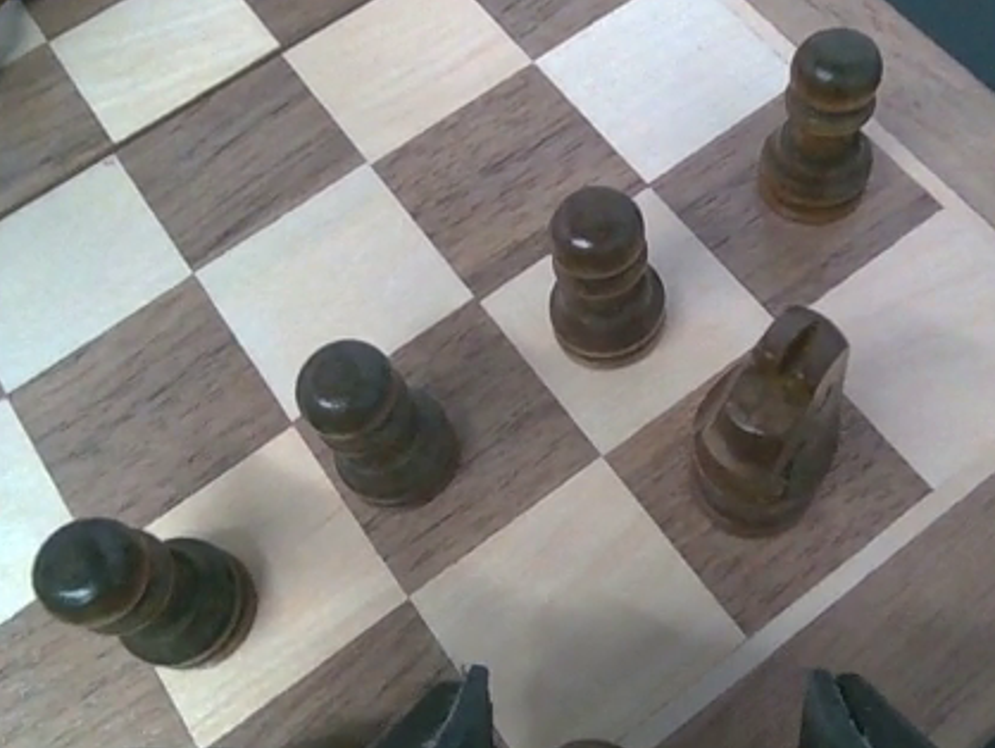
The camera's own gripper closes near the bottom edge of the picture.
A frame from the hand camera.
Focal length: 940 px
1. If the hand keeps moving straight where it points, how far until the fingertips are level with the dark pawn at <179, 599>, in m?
about 0.012 m
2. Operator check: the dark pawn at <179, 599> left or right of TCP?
left
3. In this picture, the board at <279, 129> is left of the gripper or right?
left
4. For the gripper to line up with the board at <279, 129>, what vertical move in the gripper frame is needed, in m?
up 0.047 m
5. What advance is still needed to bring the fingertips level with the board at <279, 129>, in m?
about 0.077 m
